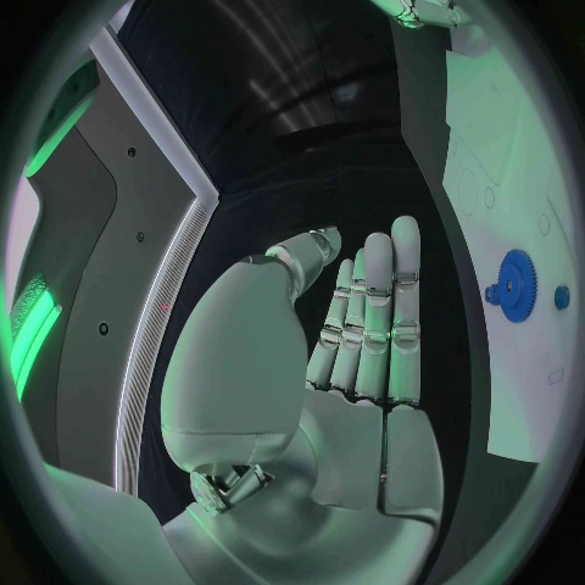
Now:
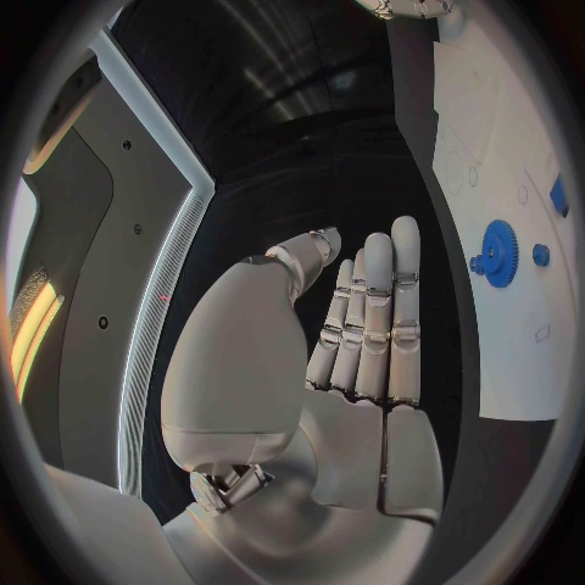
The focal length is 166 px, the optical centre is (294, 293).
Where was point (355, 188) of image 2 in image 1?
[359, 202]
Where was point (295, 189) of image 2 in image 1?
[299, 202]
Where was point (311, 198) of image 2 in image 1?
[315, 211]
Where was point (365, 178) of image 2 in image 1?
[369, 192]
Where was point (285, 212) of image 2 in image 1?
[289, 225]
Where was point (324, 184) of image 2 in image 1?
[329, 197]
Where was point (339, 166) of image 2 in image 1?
[343, 179]
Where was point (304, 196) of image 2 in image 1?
[307, 210]
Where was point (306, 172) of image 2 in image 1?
[310, 185]
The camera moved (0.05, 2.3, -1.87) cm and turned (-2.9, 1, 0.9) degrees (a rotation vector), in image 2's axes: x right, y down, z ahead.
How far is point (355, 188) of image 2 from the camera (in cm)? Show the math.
Match in image 1: (359, 202)
Lens distortion: too large to triangulate
Depth ≈ 85.6 cm
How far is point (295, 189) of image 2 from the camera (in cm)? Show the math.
Match in image 1: (299, 202)
Lens distortion: too large to triangulate
Depth ≈ 104.0 cm
